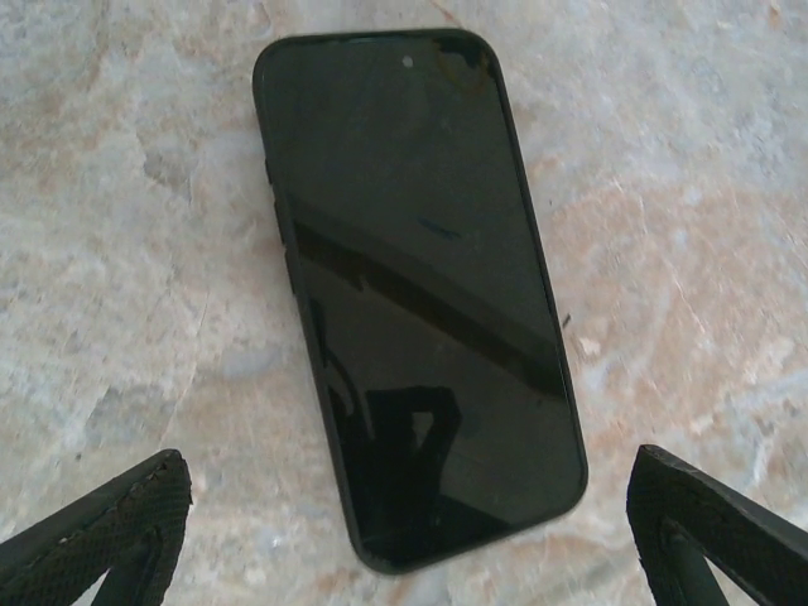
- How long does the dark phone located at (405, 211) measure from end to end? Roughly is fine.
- 6 inches
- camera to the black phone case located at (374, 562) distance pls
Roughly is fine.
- 5 inches
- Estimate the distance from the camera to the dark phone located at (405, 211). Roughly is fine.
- 5 inches
